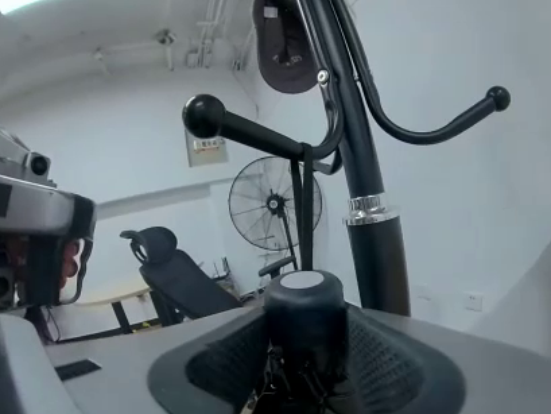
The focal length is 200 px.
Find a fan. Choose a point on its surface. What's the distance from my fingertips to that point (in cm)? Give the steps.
Where the fingertips would meet: pixel (291, 304), depth: about 10.7 cm
Fan: pixel (262, 204), depth: about 181.4 cm
Forward = object depth - fingertip depth = 181.4 - 10.7 = 170.7 cm
Right of the fingertips: about -37.5 cm
Down from the fingertips: about -8.0 cm
Straight-line distance = sqrt(forward^2 + right^2 + down^2) = sqrt(170.7^2 + (-37.5)^2 + (-8.0)^2) = 175.0 cm
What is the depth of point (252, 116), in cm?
265.1
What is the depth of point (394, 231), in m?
0.161
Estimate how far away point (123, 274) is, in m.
1.756
